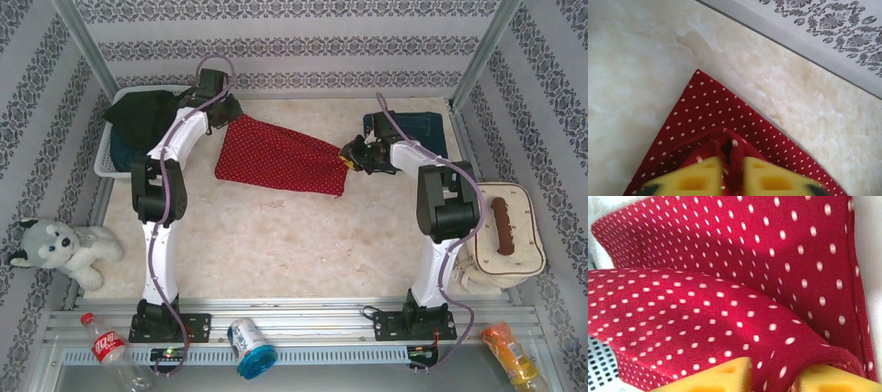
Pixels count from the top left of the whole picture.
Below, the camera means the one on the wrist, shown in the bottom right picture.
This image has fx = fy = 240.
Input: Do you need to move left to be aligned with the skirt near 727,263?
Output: Yep.
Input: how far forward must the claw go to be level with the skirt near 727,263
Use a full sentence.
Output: In the gripper's forward direction, the gap from the tips to the skirt near 727,263 measures 0.096 m.
